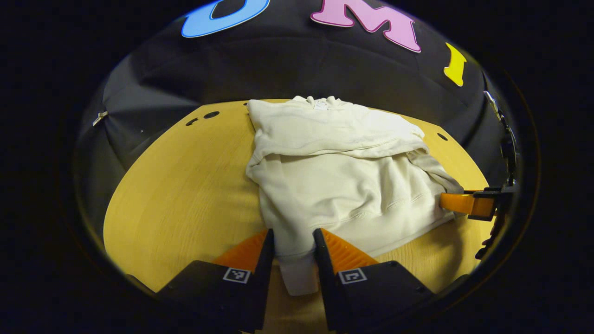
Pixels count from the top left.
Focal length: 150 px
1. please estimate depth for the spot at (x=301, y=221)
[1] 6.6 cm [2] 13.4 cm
2
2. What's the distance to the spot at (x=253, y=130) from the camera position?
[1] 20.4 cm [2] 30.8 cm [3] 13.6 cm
2
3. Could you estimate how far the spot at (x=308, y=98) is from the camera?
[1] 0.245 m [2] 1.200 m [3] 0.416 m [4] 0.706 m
3
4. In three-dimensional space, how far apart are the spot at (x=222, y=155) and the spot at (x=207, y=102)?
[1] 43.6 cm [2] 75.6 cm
1
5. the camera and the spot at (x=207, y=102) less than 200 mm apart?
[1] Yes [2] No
2
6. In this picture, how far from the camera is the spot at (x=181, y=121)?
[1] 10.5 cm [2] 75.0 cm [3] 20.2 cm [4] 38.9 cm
4
